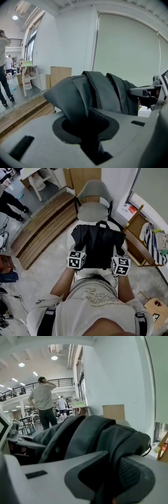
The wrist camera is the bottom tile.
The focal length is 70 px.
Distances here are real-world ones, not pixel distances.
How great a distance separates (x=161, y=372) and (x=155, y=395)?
285 millimetres

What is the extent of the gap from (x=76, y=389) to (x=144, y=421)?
5811 millimetres

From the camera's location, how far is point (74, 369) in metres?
5.157

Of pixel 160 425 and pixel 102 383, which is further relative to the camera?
pixel 102 383

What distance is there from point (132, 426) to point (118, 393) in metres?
0.538

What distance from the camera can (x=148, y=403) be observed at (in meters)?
0.509

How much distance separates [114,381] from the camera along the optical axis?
36.96 inches

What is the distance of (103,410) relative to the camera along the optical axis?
1416 mm

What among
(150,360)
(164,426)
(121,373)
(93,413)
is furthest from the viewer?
(93,413)

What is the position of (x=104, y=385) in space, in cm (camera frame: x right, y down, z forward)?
(37.3, -69.6, 128.6)

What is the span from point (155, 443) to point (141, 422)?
439 millimetres

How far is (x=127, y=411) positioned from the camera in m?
0.820

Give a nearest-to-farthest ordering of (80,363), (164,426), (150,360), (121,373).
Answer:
(150,360), (164,426), (121,373), (80,363)

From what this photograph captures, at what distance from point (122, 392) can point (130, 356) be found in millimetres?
482

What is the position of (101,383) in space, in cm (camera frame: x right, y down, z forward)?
(33.5, -79.3, 137.7)

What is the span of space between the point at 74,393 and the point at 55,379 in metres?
1.983

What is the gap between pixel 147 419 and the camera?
547 mm

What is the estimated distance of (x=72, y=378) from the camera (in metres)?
5.996

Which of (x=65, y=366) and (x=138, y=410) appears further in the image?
(x=65, y=366)

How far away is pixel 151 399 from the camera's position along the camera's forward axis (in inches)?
20.02

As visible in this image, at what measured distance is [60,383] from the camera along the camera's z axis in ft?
19.670

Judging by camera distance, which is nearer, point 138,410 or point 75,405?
point 138,410

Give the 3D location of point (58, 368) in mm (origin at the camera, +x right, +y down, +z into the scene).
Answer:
(-2476, -4241, 5487)
